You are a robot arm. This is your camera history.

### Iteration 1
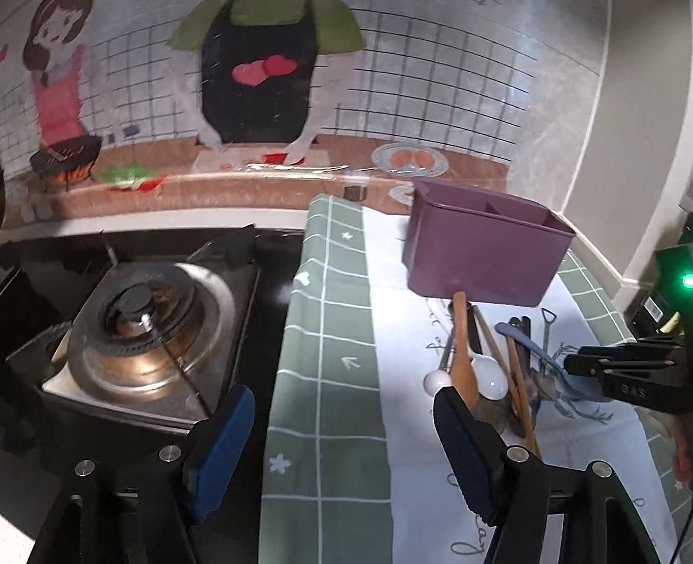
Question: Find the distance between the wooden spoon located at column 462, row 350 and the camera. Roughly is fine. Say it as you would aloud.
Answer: twenty-seven centimetres


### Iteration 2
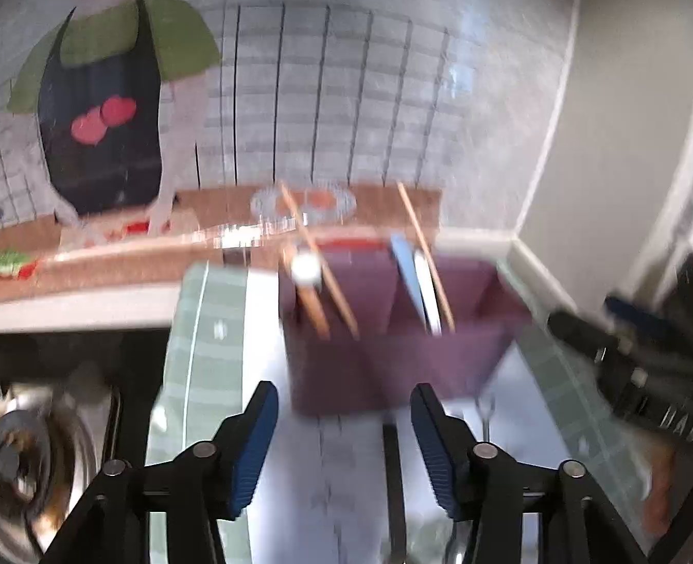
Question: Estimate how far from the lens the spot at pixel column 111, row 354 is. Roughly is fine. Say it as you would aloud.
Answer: twenty-six centimetres


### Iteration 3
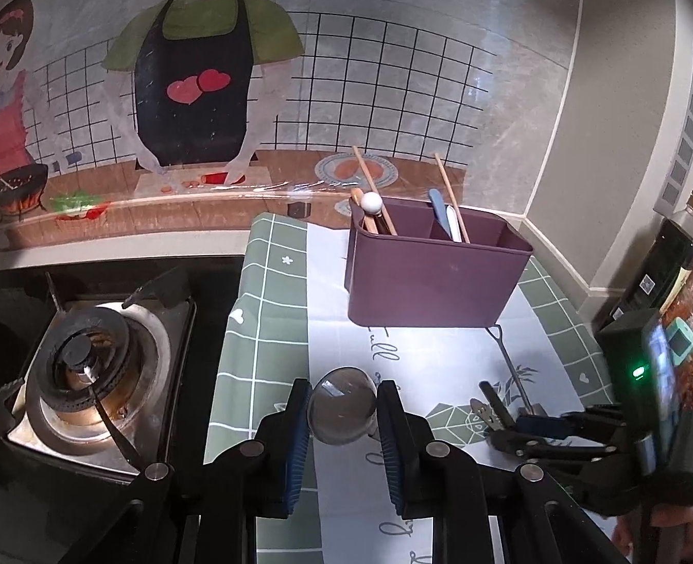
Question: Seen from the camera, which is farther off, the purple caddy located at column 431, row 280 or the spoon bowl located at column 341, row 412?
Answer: the purple caddy

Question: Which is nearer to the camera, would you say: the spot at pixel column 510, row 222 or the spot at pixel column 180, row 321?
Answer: the spot at pixel column 180, row 321

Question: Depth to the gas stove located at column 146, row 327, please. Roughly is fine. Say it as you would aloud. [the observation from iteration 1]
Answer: twenty-two centimetres

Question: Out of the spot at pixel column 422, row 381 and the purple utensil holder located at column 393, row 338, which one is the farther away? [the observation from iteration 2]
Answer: the spot at pixel column 422, row 381


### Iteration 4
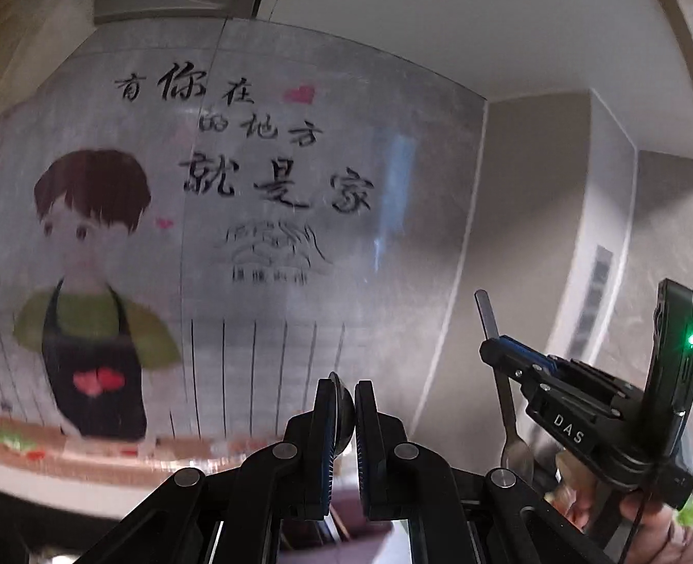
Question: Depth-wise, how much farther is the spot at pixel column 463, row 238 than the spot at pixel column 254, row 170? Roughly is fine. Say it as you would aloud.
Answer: fourteen centimetres

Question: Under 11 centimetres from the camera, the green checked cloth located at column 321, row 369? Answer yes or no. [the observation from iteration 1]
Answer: no

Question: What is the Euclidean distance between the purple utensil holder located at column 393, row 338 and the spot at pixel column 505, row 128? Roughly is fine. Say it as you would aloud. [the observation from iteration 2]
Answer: thirty-one centimetres

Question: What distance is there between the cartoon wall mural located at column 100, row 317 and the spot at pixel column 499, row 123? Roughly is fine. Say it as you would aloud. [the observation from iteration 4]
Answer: sixty-two centimetres

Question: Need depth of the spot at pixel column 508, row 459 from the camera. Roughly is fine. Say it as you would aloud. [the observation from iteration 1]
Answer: seven centimetres

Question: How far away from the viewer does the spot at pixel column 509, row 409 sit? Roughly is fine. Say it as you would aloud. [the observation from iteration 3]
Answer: twenty-six centimetres

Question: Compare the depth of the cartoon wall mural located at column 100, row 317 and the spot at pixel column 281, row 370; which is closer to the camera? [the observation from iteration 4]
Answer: the cartoon wall mural located at column 100, row 317

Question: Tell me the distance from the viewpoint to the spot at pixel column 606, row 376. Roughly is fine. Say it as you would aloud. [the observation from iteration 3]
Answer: twenty-nine centimetres

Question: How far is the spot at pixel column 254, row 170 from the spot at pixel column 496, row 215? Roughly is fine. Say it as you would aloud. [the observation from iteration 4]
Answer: thirty-three centimetres

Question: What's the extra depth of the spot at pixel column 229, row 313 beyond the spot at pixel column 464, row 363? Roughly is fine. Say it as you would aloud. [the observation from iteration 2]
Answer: nine centimetres

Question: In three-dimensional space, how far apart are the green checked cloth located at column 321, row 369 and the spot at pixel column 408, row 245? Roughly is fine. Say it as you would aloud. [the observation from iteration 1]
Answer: nineteen centimetres

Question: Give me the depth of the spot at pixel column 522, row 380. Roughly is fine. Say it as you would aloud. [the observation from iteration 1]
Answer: twenty-four centimetres

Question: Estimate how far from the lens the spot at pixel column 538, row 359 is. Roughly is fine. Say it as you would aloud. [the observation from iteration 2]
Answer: thirty-one centimetres

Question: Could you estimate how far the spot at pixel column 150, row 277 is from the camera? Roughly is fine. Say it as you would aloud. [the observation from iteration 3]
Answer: thirty-four centimetres

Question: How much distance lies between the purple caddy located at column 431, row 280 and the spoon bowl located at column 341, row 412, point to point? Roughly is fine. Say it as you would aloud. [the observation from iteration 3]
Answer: twenty-one centimetres

